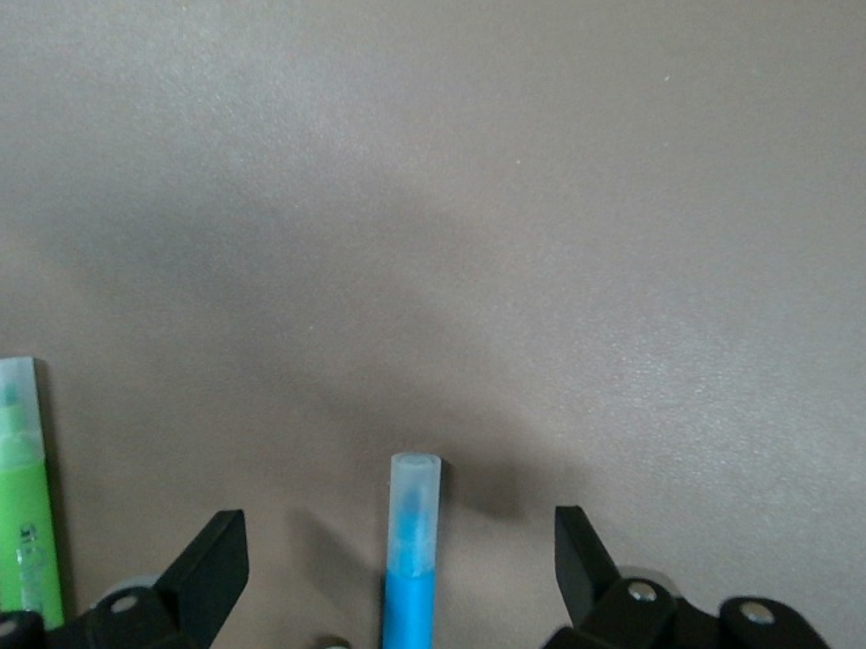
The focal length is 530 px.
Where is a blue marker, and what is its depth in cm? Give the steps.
Location: (413, 517)
Endpoints: (388, 550), (435, 552)
Apparent size = √((435 − 388)² + (552 − 550)²) = 47 px
Physical size ≈ 1.5 cm
Distance from the camera = focal length × physical size / apparent size = 530 × 1.5 / 47 = 16.9 cm
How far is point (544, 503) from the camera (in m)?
0.164
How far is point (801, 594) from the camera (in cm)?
16.1
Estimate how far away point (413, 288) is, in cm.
16.3
